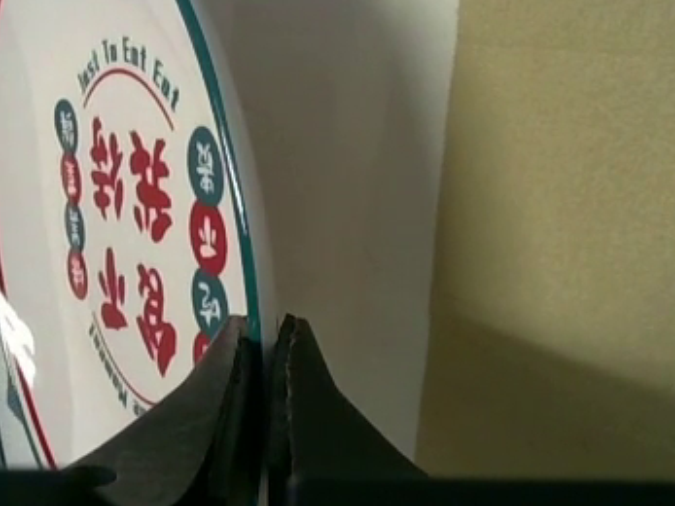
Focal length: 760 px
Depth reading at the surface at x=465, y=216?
I'd estimate 15.9 cm.
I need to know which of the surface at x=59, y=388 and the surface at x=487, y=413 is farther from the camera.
The surface at x=59, y=388 lies farther out.
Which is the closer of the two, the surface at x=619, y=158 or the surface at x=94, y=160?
That would be the surface at x=619, y=158.
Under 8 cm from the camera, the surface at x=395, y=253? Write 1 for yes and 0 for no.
0
